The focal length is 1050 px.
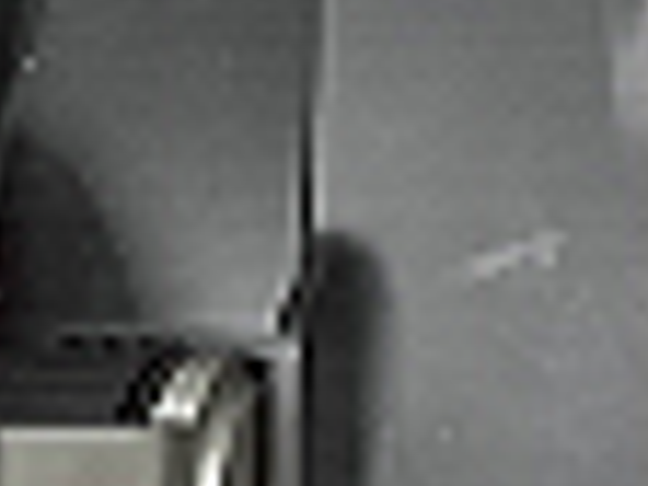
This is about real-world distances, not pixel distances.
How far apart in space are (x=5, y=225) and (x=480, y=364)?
0.238m

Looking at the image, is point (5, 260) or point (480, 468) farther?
point (5, 260)

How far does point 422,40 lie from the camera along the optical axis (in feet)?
1.461

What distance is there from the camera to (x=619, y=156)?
16.36 inches

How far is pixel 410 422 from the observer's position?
0.406 metres

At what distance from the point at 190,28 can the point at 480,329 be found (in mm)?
215

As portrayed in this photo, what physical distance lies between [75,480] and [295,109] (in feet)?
0.759

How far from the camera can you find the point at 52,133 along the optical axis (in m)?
0.508

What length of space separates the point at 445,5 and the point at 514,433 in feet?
0.591

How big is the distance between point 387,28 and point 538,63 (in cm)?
6.5

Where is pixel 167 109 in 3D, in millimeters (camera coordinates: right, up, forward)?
(-75, 64, 500)

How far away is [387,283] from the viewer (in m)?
0.420

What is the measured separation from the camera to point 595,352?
401mm

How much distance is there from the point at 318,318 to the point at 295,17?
0.161 m

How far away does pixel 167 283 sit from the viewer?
18.37 inches

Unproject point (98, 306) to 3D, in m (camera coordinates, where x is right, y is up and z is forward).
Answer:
(-0.103, -0.029, 0.472)

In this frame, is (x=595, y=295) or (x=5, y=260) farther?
(x=5, y=260)

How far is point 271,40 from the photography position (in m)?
0.498

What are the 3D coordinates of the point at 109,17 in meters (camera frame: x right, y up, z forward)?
(-0.110, 0.116, 0.532)

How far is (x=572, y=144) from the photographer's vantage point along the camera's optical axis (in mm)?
421
